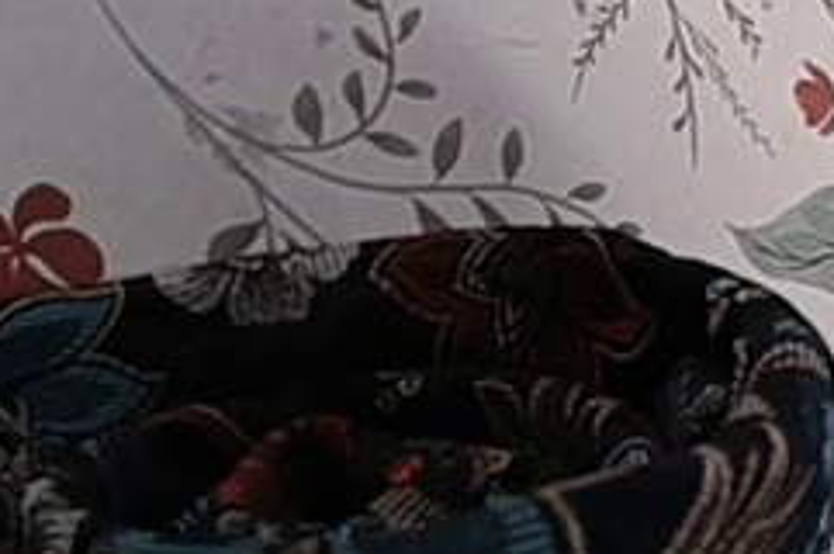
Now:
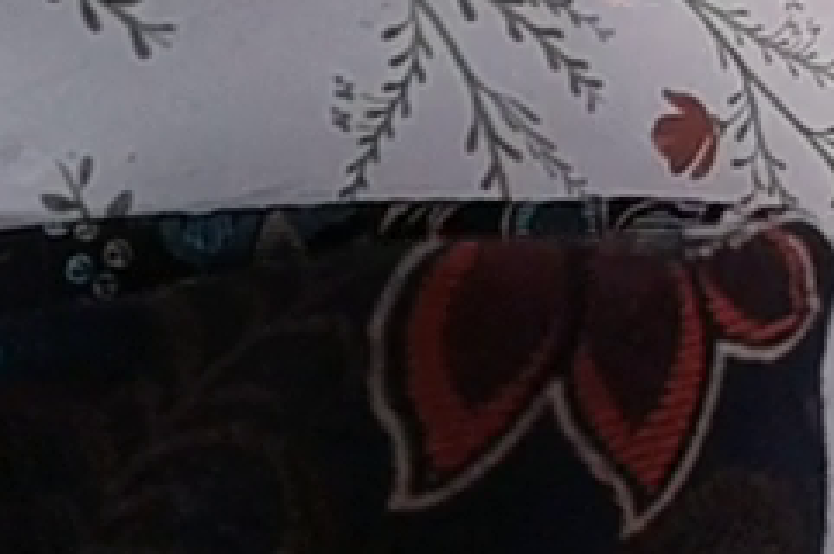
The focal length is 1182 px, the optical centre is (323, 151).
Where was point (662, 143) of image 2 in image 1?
[801, 100]
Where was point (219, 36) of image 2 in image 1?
out of view
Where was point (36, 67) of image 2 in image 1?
out of view
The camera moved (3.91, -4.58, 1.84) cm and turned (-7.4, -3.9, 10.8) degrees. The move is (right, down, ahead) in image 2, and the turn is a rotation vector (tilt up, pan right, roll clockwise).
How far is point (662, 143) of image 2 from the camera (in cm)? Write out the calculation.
Match in image 1: (801, 100)
Lens distortion: too large to triangulate
Depth by eye ≈ 15.4 cm
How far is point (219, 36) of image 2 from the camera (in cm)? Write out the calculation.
Match in image 1: out of view, so can't triangulate
Depth by eye ≈ 13.9 cm
